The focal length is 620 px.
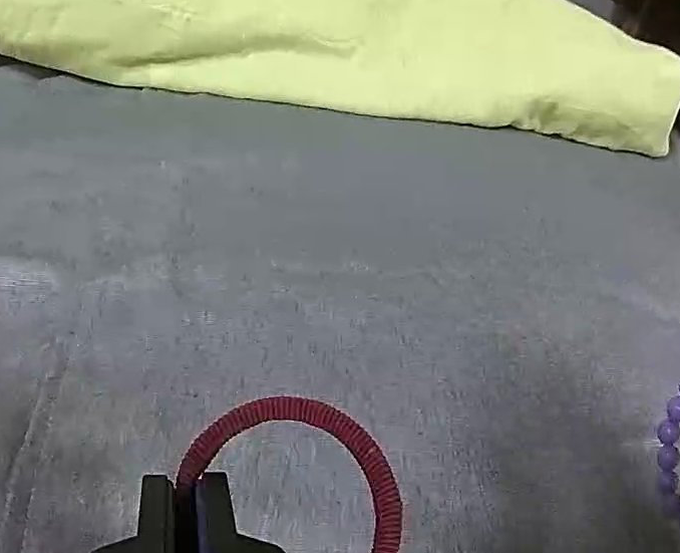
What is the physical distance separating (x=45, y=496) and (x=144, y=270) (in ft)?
0.422

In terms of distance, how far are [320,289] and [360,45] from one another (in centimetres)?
26.0

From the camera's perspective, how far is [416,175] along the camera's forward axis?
411 millimetres

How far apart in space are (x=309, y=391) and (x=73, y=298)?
0.378ft

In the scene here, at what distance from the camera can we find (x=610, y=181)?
498 mm

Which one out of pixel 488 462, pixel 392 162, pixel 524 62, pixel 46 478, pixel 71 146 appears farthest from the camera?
pixel 524 62

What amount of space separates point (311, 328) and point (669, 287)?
27.7 centimetres

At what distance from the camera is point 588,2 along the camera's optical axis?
1.037m

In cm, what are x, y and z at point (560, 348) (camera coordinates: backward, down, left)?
(-31.1, 3.5, -11.8)

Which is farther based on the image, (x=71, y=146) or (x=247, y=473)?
(x=71, y=146)

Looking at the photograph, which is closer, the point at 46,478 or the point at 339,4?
the point at 46,478

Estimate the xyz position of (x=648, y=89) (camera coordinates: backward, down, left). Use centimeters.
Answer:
(-51.7, -17.6, -30.2)

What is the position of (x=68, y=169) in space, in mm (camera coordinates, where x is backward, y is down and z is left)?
(-340, -67, 159)

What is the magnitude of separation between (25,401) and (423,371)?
0.171 meters

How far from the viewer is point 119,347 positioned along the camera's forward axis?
247mm

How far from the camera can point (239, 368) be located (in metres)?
0.253

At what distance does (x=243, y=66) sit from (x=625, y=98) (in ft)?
1.133

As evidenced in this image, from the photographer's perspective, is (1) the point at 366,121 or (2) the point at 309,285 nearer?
(2) the point at 309,285

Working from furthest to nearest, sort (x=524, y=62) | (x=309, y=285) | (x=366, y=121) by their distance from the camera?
(x=524, y=62) > (x=366, y=121) > (x=309, y=285)

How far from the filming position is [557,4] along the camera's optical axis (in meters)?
0.535

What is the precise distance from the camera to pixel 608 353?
319mm

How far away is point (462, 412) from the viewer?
0.860ft

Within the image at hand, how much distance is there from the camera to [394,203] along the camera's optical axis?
37.8 cm
